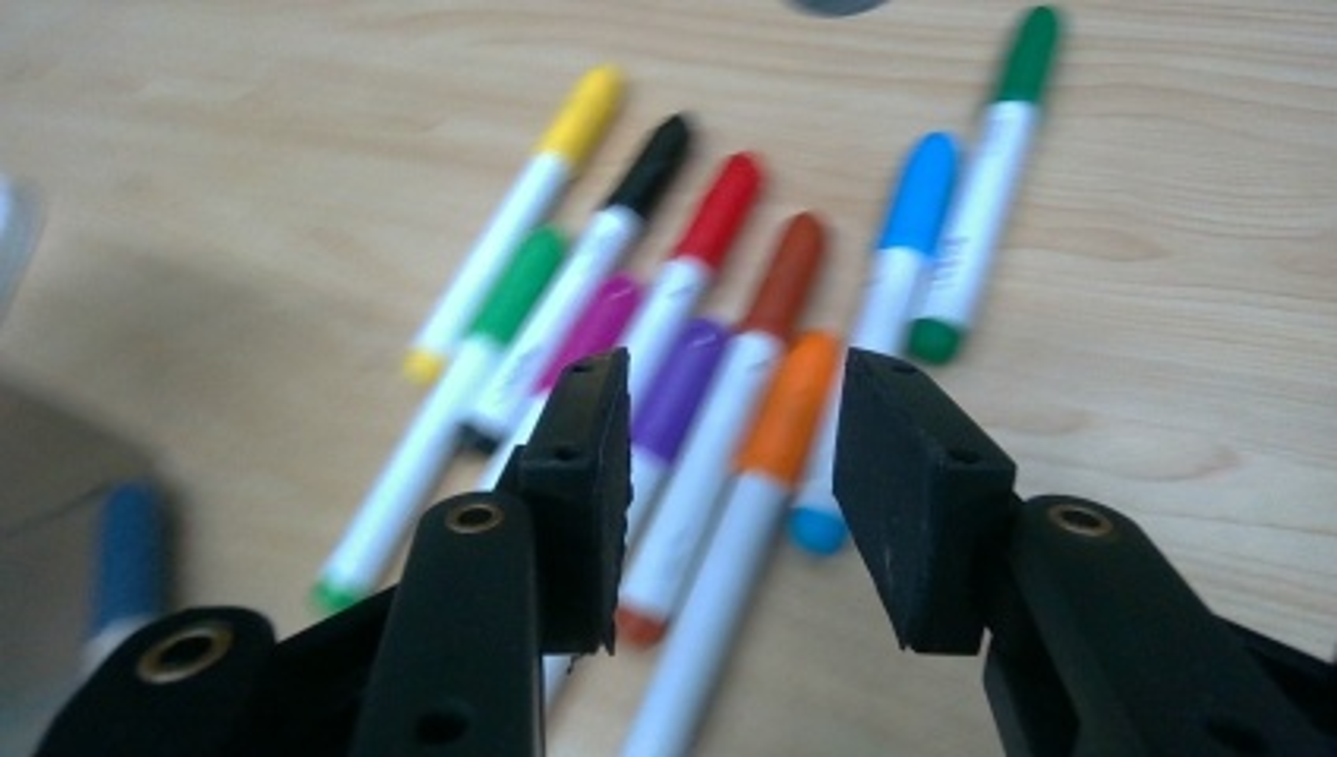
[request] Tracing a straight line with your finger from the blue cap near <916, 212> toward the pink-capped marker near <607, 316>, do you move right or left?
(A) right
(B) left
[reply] B
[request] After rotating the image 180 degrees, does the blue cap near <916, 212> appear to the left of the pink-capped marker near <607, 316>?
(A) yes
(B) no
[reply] A
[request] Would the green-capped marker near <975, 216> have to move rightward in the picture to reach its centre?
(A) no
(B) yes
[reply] A
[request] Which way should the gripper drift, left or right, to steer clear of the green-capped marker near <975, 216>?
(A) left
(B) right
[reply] A
